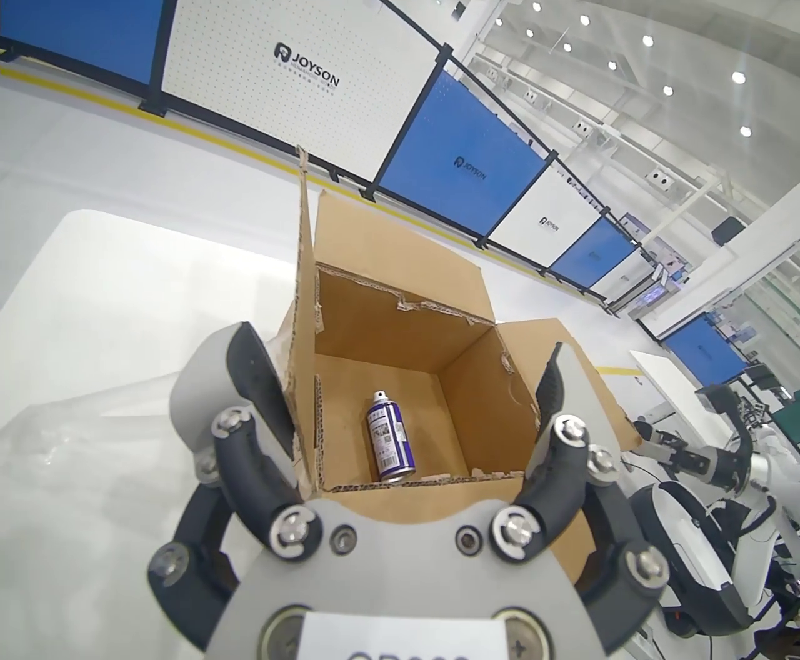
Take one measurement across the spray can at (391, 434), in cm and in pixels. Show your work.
True size ≈ 4.2 cm
Edges: (372, 439), (404, 432)
Size in pixels = √((404 - 372)² + (439 - 432)²) = 33 px
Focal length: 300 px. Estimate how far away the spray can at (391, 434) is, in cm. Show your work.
Depth = focal length · true size / size in pixels = 300 · 4.2 / 33 = 38.2 cm
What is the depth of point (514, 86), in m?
5.626
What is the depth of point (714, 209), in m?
5.627
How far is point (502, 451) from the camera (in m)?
0.416
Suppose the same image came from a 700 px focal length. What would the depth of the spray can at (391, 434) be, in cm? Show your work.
Depth = focal length · true size / size in pixels = 700 · 4.2 / 33 = 89.1 cm
